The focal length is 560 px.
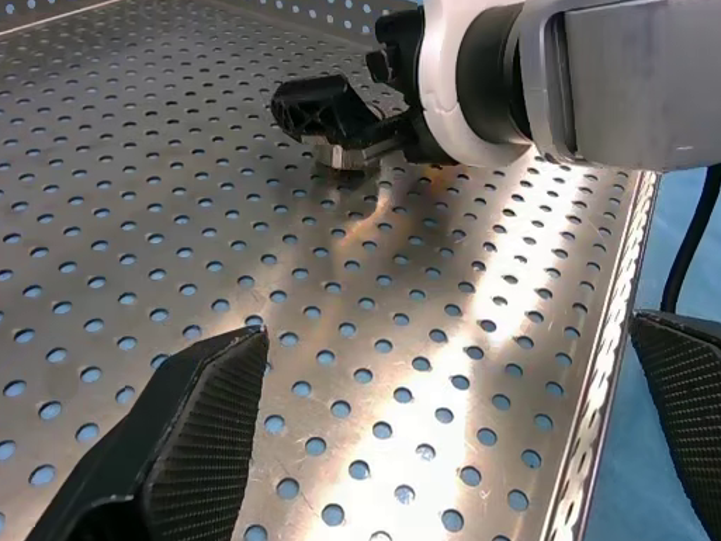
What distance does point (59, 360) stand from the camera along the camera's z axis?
18.7cm

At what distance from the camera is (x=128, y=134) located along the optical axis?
0.282 meters

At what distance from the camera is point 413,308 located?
0.695 ft

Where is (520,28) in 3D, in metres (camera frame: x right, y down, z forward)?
(0.047, -0.072, 0.159)

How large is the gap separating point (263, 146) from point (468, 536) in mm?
204

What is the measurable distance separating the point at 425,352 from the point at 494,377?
0.084 ft

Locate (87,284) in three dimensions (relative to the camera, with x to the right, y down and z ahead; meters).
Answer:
(-0.100, 0.005, 0.210)

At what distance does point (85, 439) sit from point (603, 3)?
18.9 cm

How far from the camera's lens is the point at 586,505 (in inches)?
5.50

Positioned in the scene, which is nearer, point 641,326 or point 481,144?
point 641,326

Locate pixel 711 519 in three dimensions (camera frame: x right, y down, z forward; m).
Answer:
(0.050, 0.036, 0.076)

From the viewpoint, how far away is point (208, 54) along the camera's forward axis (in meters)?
0.347

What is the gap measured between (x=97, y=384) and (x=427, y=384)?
106 millimetres

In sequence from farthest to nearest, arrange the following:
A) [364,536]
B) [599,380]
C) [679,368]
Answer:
[599,380], [364,536], [679,368]

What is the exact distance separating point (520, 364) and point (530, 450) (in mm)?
32

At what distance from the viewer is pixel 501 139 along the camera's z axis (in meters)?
0.207

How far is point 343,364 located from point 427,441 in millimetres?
38

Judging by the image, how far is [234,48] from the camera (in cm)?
35.6

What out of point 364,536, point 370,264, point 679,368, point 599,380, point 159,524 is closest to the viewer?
point 159,524

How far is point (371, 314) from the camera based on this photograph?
8.17 inches

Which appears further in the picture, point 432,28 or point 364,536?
point 432,28

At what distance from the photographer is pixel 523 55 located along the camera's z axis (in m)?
0.160
